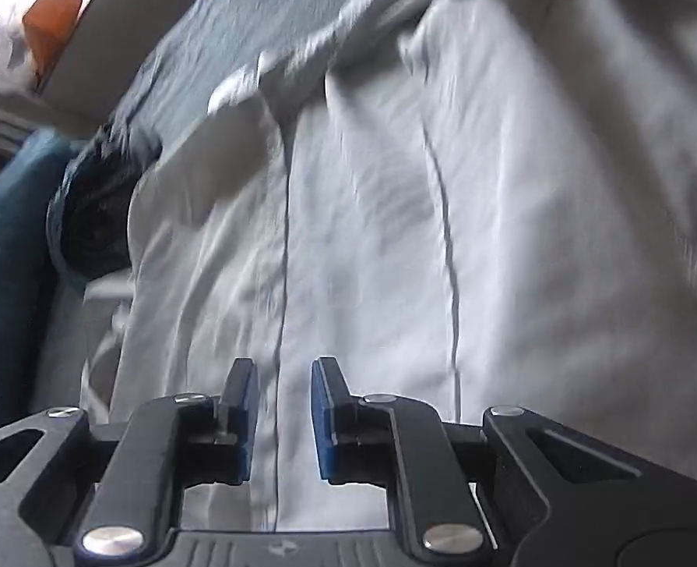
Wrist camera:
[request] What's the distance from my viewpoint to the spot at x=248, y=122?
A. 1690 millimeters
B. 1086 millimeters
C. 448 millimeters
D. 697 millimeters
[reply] C.
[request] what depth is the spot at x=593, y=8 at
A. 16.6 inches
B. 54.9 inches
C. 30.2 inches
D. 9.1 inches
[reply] D.
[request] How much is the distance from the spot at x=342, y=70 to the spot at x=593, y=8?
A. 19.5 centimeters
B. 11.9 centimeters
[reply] A.
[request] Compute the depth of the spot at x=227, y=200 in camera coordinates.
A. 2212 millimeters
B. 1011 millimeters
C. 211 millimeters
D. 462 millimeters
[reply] D.
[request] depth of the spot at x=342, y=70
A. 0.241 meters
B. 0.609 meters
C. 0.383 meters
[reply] C.
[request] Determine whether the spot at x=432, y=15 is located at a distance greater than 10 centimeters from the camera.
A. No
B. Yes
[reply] B.
